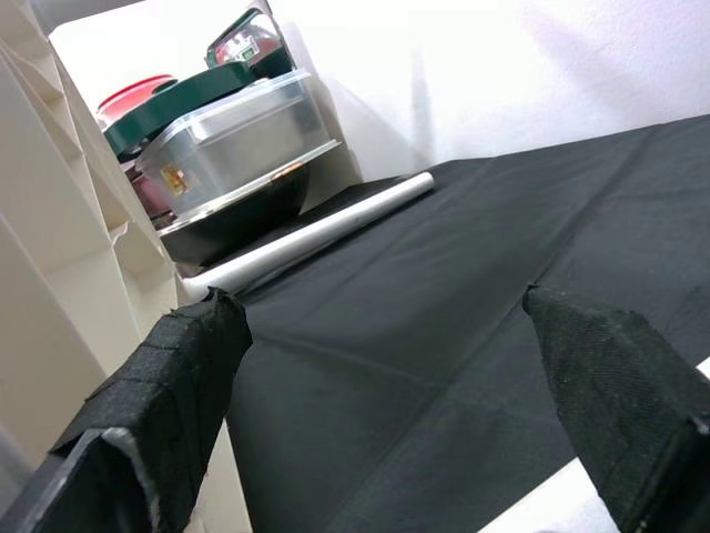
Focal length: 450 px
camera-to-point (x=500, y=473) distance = 18 centimeters
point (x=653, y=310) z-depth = 23 centimeters
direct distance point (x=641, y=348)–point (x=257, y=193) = 72 centimeters
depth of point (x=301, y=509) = 20 centimeters
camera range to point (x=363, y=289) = 42 centimeters
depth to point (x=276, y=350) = 37 centimeters
